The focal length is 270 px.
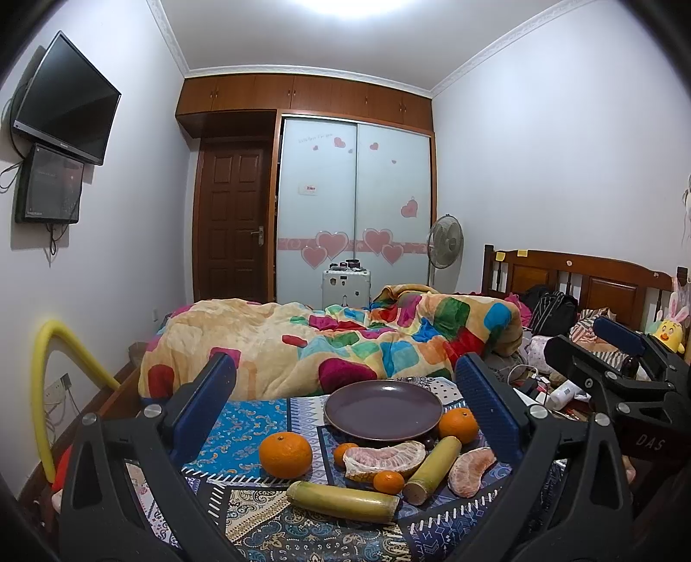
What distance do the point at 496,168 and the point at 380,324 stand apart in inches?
56.51

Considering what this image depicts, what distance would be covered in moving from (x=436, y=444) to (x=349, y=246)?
2.077 m

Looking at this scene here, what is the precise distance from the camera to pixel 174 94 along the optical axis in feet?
5.204

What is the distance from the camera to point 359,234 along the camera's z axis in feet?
7.649

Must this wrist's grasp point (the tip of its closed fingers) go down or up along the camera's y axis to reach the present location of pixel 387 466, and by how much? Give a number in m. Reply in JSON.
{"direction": "down", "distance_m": 0.182}

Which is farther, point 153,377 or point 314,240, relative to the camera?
point 314,240

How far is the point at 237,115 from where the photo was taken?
78.19 inches

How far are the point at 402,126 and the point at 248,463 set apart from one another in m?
2.725

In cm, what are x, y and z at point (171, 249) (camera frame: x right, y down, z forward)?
(-169.2, -28.5, 216.2)

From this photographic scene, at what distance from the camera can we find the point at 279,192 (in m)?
2.143

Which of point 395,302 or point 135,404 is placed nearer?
point 135,404

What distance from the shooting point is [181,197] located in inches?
90.61

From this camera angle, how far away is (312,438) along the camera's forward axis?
1.127 feet

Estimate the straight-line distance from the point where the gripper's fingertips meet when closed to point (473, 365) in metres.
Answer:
0.063

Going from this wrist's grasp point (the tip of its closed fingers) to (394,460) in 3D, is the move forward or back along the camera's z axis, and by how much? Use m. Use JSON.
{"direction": "forward", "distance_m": 0.129}

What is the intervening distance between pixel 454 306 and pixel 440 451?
691 millimetres

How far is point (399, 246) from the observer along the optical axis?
95.14 inches

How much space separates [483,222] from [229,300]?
179.7cm

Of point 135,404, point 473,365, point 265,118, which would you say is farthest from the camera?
point 265,118

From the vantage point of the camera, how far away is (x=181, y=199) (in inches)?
91.33

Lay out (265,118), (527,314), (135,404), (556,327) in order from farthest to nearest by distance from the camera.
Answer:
(265,118) → (527,314) → (556,327) → (135,404)

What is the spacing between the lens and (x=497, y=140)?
5.029ft

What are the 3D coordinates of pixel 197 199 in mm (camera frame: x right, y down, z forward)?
(-1615, -854, 2471)

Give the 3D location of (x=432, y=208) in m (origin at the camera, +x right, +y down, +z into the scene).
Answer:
(0.850, -0.693, 2.456)

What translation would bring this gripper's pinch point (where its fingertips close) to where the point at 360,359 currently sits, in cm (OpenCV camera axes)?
(4.1, 19.7, 60.5)

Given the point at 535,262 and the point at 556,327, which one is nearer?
the point at 556,327

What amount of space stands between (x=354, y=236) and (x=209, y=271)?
63.42 inches
